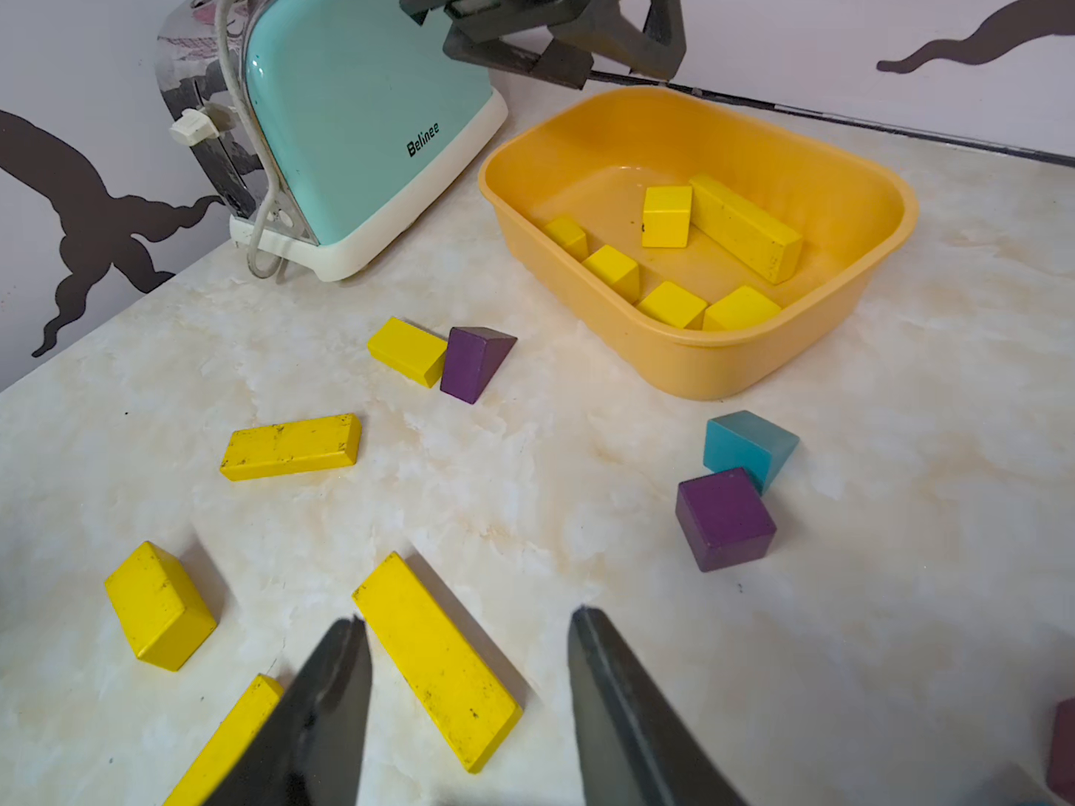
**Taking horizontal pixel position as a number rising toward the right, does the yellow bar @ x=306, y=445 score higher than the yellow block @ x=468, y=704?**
no

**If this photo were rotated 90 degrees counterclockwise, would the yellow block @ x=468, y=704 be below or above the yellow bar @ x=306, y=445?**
above

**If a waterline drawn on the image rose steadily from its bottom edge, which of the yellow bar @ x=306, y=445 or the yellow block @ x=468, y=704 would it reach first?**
the yellow block

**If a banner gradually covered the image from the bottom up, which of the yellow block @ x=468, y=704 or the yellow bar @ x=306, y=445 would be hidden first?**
the yellow block

